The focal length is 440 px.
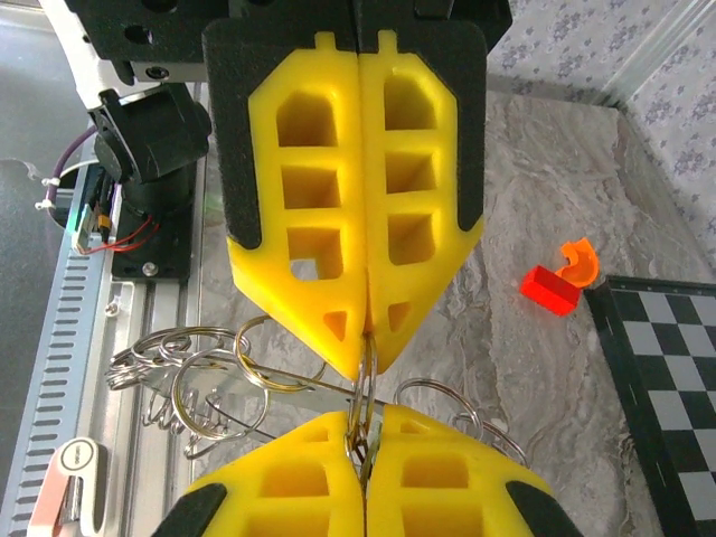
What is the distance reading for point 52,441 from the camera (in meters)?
0.343

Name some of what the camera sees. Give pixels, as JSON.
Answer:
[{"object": "keyring", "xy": [187, 364]}]

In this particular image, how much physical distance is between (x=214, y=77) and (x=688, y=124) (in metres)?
0.870

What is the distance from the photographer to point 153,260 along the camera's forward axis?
1.406 feet

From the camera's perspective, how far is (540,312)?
1.716ft

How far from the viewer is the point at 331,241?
3.50 inches

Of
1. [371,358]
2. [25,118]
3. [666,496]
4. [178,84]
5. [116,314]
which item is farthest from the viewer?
[25,118]

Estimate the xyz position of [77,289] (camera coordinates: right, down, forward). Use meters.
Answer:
(-0.263, 0.019, 0.404)

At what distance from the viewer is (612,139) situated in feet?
2.434

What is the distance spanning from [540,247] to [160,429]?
1.593 ft

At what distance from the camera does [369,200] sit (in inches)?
3.29

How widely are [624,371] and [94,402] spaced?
53.2 centimetres

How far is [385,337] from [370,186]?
0.030 metres

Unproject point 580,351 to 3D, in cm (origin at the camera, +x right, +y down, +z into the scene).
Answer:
(25.8, 9.7, 50.9)

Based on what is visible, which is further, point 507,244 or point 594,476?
point 507,244

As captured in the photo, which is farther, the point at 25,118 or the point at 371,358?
the point at 25,118

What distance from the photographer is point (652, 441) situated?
444 millimetres

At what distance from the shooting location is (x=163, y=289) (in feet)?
1.397
